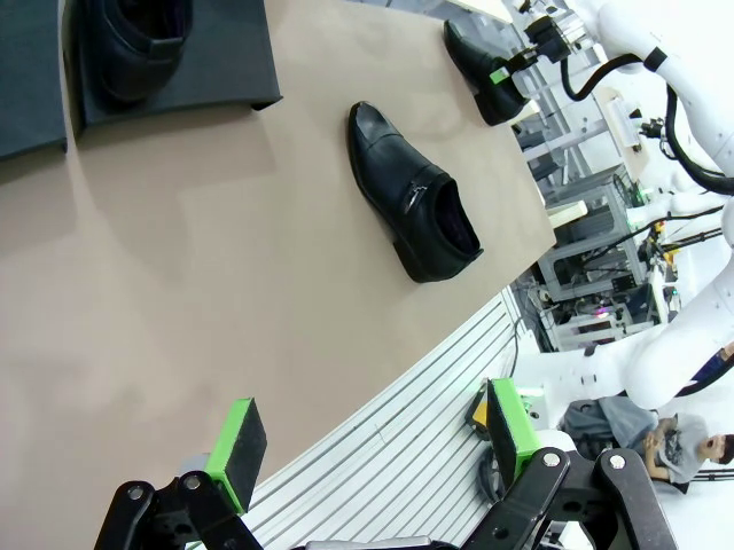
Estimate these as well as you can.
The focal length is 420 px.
**Question:** What depth does the camera see the spot at pixel column 560, row 128 at?
A) 340.4 cm
B) 558.0 cm
**Answer:** A)

**Question:** What's the distance between the spot at pixel column 535, row 258 and the spot at pixel column 560, row 128?
A) 466.1 cm
B) 224.5 cm
C) 323.5 cm
D) 155.8 cm
**Answer:** C)

**Question:** Is the camera more than 500 cm away from the spot at pixel column 621, row 110?
A) Yes
B) No
**Answer:** B)

**Question:** Which is further off, the spot at pixel column 471, row 417 or the spot at pixel column 101, row 171?
A) the spot at pixel column 471, row 417
B) the spot at pixel column 101, row 171
**Answer:** A)

**Question:** Now determine: the spot at pixel column 535, row 258 or the spot at pixel column 611, row 493, which is farther from the camera?
A) the spot at pixel column 535, row 258
B) the spot at pixel column 611, row 493
**Answer:** A)

**Question:** The spot at pixel column 176, row 147 is how far from the spot at pixel column 471, row 417?
A) 122.2 cm
B) 71.4 cm
C) 41.7 cm
**Answer:** B)

**Question:** distance camera the spot at pixel column 176, row 147
A) 39.2 cm
B) 85.8 cm
**Answer:** A)

